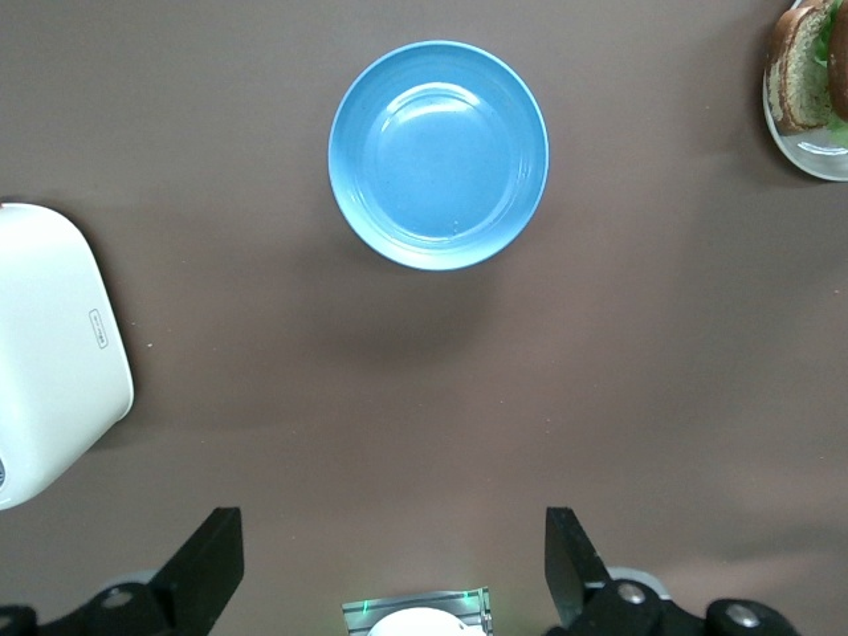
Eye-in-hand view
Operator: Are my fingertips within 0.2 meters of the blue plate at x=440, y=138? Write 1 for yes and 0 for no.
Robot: 0
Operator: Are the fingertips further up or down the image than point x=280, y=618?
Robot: up
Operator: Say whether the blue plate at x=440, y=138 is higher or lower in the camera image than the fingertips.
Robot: higher
